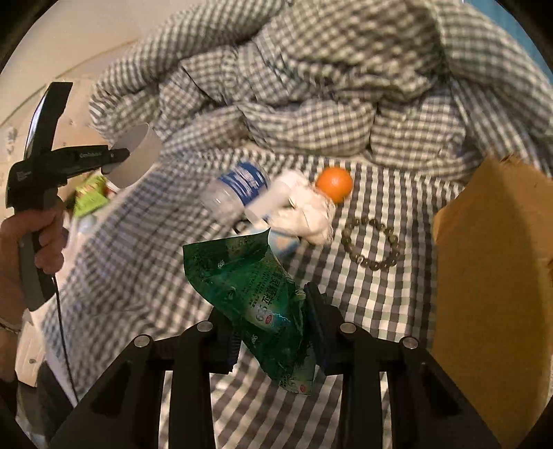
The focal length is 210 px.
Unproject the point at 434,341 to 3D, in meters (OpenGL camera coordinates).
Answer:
(0.126, -0.087, -0.118)

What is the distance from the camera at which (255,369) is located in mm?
174

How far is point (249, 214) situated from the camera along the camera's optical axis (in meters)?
0.28

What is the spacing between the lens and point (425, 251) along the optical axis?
0.22m

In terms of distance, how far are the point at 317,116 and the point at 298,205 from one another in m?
0.19

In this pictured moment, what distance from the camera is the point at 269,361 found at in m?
0.10

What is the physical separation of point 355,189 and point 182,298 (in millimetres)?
282

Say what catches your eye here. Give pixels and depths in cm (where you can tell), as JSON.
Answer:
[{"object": "cardboard box", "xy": [494, 276]}, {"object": "green foil packet", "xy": [256, 294]}, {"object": "bead bracelet", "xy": [372, 244]}, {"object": "blue-labelled bottle", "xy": [238, 190], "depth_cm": 27.4}, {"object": "crumpled white tissue", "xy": [311, 214], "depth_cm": 23.3}]

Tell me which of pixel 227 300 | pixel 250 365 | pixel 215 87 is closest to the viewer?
pixel 227 300

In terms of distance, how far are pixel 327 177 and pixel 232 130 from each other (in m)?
0.24

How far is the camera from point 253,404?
14.9 centimetres

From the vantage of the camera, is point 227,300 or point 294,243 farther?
point 294,243

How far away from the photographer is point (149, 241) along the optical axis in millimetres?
294

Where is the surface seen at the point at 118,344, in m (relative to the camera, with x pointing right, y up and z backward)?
(-0.201, -0.143, -0.186)

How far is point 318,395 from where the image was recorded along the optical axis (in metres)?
0.15

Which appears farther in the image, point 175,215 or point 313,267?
point 175,215

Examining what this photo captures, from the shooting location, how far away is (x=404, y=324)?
0.562ft

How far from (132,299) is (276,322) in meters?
0.26
